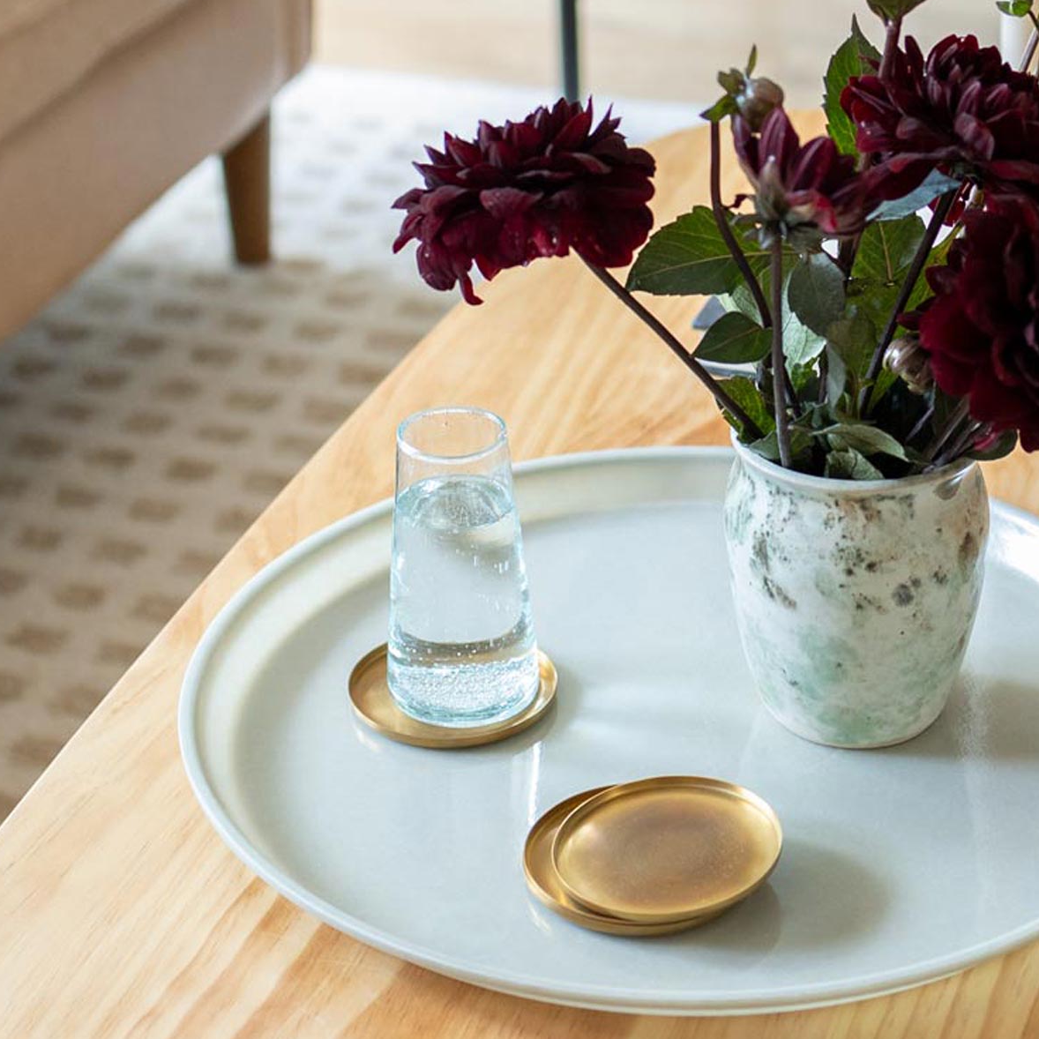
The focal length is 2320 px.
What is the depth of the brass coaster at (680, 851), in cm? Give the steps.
Endpoints: (552, 851), (780, 851)
Real span ~ 8.0 cm
Span in pixels = 780 - 552 = 228 px
Depth = focal length * real span / span in pixels = 2320 * 8.0 / 228 = 81.4 cm
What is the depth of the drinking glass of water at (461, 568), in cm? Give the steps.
Endpoints: (463, 407), (461, 729)
Real span ~ 12.0 cm
Span in pixels = sqrt((463 - 461)**2 + (729 - 407)**2) = 322 px
Depth = focal length * real span / span in pixels = 2320 * 12.0 / 322 = 86.5 cm
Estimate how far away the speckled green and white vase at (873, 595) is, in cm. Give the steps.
Endpoints: (855, 479), (855, 748)
Real span ~ 9.6 cm
Span in pixels = 748 - 479 = 269 px
Depth = focal length * real span / span in pixels = 2320 * 9.6 / 269 = 82.8 cm
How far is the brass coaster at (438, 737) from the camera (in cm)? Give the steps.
Endpoints: (348, 694), (553, 703)
Real span ~ 7.9 cm
Span in pixels = sqrt((553 - 348)**2 + (703 - 694)**2) = 205 px
Depth = focal length * real span / span in pixels = 2320 * 7.9 / 205 = 89.4 cm
